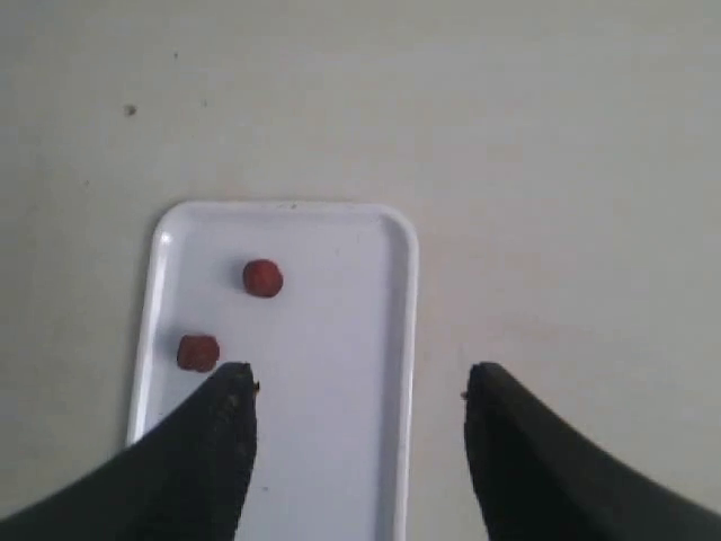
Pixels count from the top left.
Of point (x=501, y=290) and point (x=229, y=61), the more remote from the camera is point (x=229, y=61).
The distance between the lens and point (x=653, y=202) is 12.1 inches.
A straight line from point (x=90, y=246) to point (x=653, y=202) would be 15.1 inches long.
Looking at point (x=676, y=354) and point (x=523, y=491), what sits nearer the lens is point (x=523, y=491).
Between point (x=548, y=423) and point (x=90, y=246), the lens is nearest to point (x=548, y=423).
The vector from point (x=523, y=491) to point (x=676, y=354) has a length of 9.7 inches.
